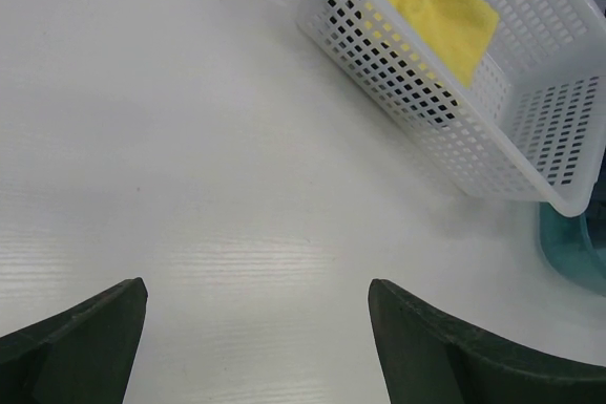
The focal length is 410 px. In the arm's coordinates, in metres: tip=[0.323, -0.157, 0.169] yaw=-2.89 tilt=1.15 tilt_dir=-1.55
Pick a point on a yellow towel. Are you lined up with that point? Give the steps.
Yellow towel: at (453, 20)
Going straight down, the gripper lands at: (162, 307)
Error right in the picture ≈ 0.263 m
Error up in the picture ≈ 0.290 m
Picture right, in the arm's axes = (cos(yaw), sin(yaw)) = (cos(-2.89), sin(-2.89)) = (-0.969, -0.249)
Picture up, in the arm's axes = (-sin(yaw), cos(yaw)) = (0.249, -0.969)
Move = error right × picture right + error up × picture up = 0.263 × (-0.969, -0.249) + 0.290 × (0.249, -0.969) = (-0.183, -0.346) m
Target = tip + move = (0.323, -0.157) + (-0.183, -0.346) = (0.140, -0.503) m
Length of the move = √((-0.183)² + (-0.346)²) = 0.391 m
Lined up (within 0.02 m)? 0.391 ≥ 0.02, so no
